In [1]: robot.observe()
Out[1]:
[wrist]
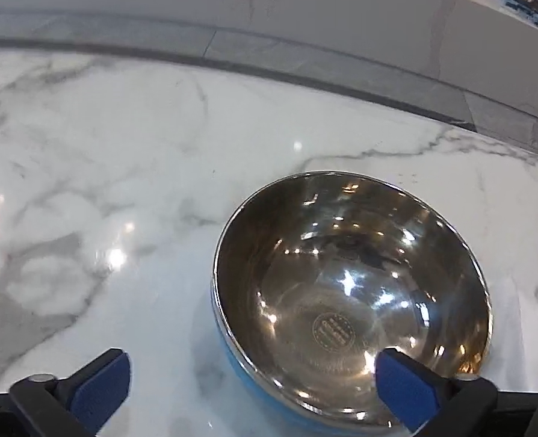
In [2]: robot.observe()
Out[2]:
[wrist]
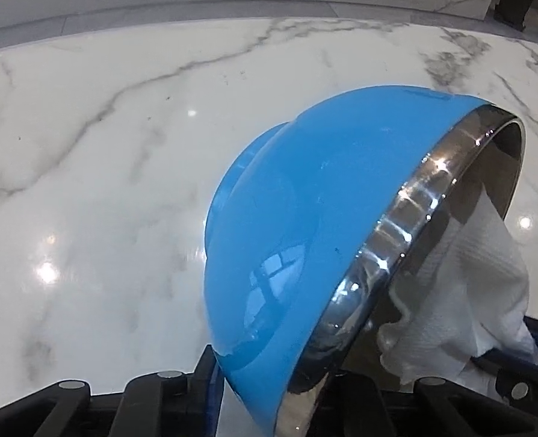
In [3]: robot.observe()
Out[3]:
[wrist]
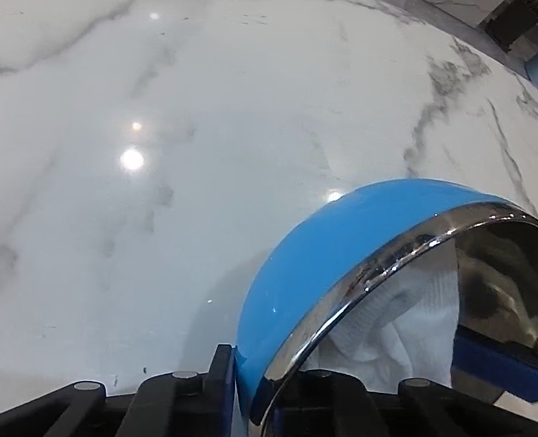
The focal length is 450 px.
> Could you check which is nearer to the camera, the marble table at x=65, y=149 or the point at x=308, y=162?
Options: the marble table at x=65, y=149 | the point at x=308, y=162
the marble table at x=65, y=149
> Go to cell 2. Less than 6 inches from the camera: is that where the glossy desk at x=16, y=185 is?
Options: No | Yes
No
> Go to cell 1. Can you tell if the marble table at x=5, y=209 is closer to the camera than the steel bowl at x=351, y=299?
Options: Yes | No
No
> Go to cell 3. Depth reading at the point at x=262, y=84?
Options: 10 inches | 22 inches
10 inches
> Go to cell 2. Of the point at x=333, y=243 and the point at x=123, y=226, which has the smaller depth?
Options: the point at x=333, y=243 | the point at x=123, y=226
the point at x=333, y=243
